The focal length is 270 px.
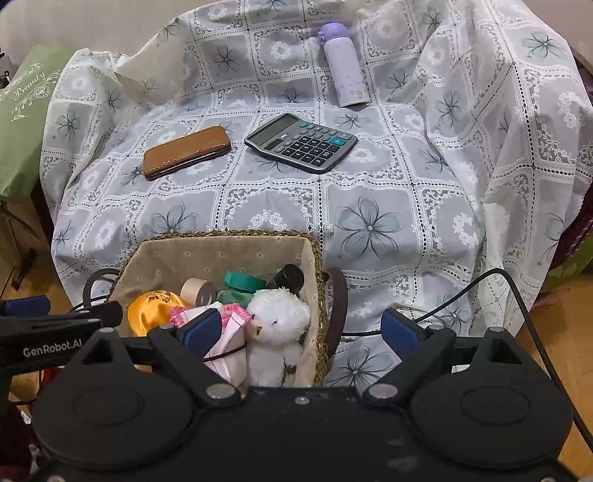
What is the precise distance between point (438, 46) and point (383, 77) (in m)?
0.143

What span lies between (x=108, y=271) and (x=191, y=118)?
40.3 cm

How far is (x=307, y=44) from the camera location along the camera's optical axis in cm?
48.1

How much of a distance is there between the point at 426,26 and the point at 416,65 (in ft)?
0.391

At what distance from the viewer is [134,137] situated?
48.7cm

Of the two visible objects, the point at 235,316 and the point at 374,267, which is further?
the point at 374,267

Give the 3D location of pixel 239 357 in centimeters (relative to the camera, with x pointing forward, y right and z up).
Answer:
(21.6, -5.4, -9.5)

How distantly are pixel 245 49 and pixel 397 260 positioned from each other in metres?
0.516

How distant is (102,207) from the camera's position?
0.355m

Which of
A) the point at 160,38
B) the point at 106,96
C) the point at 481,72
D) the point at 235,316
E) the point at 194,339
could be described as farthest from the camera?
the point at 106,96

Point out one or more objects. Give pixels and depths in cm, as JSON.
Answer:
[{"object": "white plush bear", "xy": [275, 319], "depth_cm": 23.5}, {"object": "basket", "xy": [318, 260], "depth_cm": 28.1}]

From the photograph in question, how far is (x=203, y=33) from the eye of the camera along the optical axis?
44.0 cm

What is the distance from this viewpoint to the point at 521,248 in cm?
26.1

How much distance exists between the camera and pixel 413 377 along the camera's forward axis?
0.060 metres

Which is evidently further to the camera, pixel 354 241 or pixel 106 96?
pixel 106 96

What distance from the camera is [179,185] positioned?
37.1 centimetres

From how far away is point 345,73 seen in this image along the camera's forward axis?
1.523 feet

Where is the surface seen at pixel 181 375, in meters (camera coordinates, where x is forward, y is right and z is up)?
(0.060, -0.031, -0.033)
